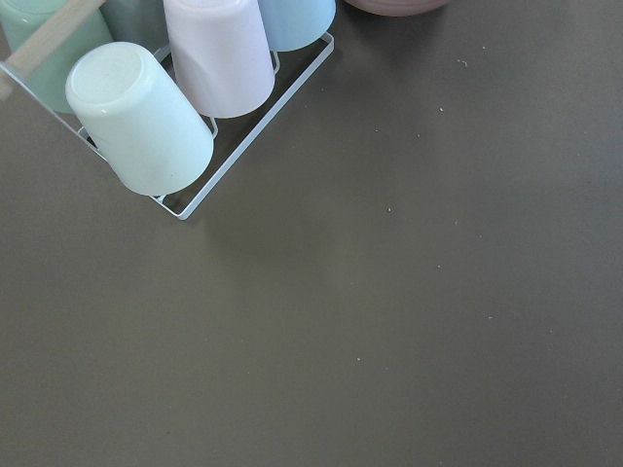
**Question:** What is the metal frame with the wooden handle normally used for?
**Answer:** It is normally used for holding and carrying cups.

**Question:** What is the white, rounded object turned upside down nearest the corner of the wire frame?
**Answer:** A cup

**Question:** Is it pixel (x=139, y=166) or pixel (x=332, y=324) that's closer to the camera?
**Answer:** That would be pixel (x=139, y=166).

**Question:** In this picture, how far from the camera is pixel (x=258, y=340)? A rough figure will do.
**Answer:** That's 15 inches.

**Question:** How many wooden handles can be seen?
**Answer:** There is one wooden handle.

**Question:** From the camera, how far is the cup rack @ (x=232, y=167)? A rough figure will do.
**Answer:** I'd say 17 inches.

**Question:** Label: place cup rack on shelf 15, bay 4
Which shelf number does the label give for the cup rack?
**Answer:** The label says shelf 15.

